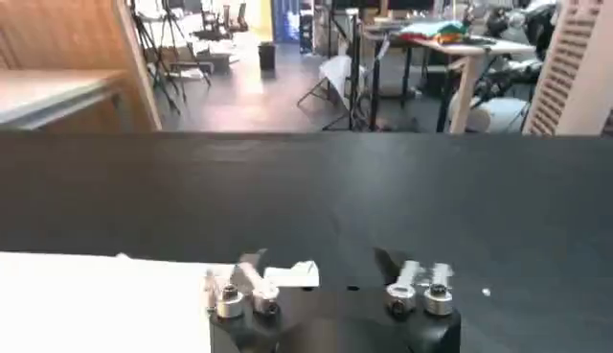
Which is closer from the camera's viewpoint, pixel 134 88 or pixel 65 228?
pixel 65 228

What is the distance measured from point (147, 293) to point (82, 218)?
172mm

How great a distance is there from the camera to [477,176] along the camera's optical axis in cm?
39.7

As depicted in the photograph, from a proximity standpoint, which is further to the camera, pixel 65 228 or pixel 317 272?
pixel 65 228

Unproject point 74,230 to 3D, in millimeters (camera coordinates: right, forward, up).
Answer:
(-247, 325, -53)

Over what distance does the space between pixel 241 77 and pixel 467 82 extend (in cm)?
373.7

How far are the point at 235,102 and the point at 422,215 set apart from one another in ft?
11.469

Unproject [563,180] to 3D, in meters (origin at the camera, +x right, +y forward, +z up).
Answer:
(0.318, 0.384, 0.000)

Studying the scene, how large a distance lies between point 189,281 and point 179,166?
0.767ft

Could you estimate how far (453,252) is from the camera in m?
0.285

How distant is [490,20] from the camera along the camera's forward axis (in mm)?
2299

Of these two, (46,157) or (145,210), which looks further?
(46,157)

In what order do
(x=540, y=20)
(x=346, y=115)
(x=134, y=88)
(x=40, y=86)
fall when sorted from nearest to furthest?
(x=40, y=86)
(x=134, y=88)
(x=540, y=20)
(x=346, y=115)

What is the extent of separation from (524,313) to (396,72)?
14.179 ft

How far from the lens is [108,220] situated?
13.36 inches

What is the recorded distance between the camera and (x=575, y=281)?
0.829ft

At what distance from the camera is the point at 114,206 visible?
0.361 m

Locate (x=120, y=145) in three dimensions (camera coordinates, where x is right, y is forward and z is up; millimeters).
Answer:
(-312, 512, 58)

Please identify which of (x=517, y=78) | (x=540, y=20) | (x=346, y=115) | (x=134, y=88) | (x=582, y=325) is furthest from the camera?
(x=346, y=115)

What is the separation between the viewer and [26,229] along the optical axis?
32.8 centimetres

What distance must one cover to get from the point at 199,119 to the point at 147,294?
3.098m

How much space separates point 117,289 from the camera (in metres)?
0.236

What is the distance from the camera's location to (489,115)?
8.200 feet
